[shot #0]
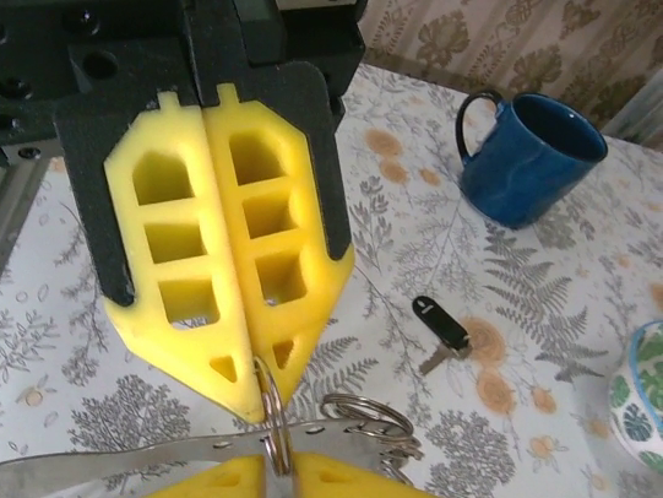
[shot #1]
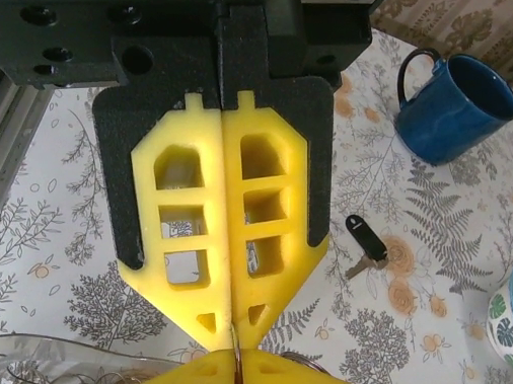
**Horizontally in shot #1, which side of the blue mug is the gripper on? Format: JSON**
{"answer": "left"}

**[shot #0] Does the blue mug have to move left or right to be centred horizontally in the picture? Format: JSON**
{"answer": "left"}

